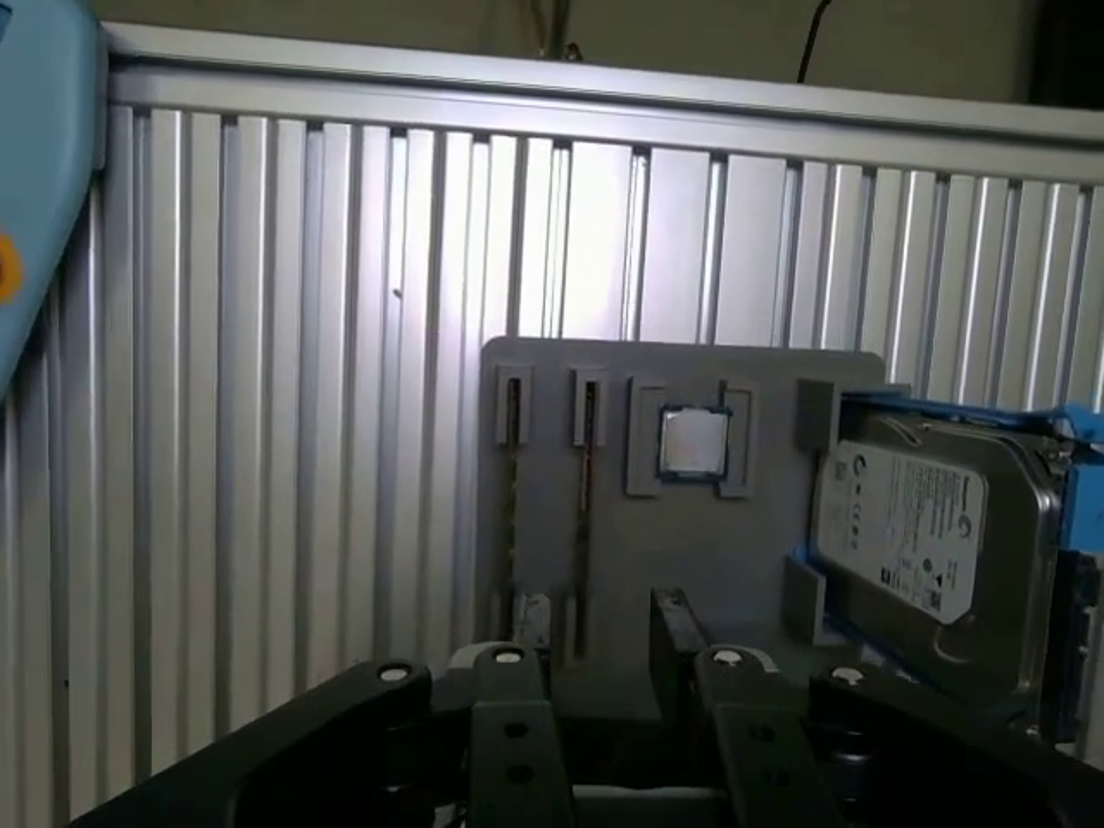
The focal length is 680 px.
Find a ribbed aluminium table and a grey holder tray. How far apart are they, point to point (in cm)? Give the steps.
Ribbed aluminium table: at (261, 433), depth ≈ 33.7 cm
Grey holder tray: at (759, 571), depth ≈ 35.4 cm
Difference across the image ≈ 26.3 cm
Depth difference = 35.4 − 33.7 = 1.7 cm
Total distance = √(difference across the image² + depth difference²) = √(26.3² + 1.7²) = 26.4 cm
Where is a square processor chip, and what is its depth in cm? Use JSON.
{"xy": [694, 442], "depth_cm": 33.3}
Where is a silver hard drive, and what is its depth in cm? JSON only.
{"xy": [915, 537], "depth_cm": 26.7}
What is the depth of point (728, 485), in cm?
33.9
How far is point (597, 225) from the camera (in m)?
0.34
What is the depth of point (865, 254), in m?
0.35
